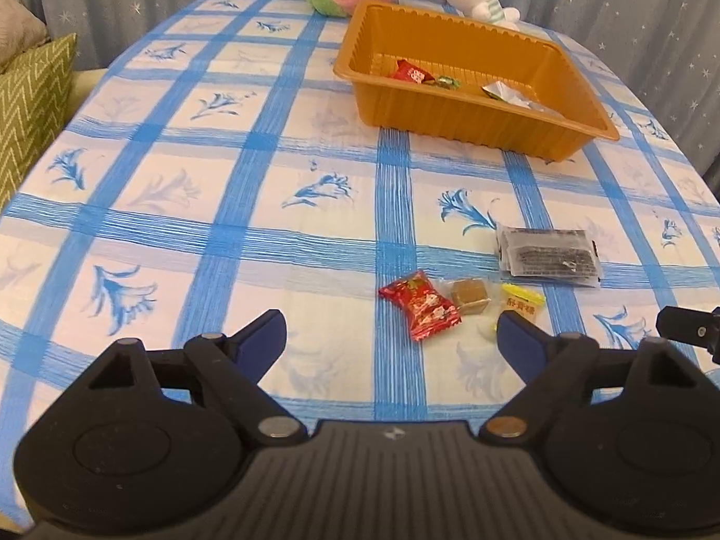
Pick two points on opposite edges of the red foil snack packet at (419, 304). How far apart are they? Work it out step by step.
Physical size ≈ 3.9 cm
Edge pixels: (401, 279), (440, 331)
Size in pixels = sqrt((440 - 401)^2 + (331 - 279)^2) = 65 px
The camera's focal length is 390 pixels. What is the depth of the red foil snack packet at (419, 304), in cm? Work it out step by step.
Depth = focal length * physical size / size in pixels = 390 * 3.9 / 65 = 23.4 cm
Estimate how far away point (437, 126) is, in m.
0.347
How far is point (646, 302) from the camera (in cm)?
26.6
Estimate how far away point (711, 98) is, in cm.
85.4
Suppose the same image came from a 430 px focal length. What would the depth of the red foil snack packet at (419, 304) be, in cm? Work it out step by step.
Depth = focal length * physical size / size in pixels = 430 * 3.9 / 65 = 25.8 cm
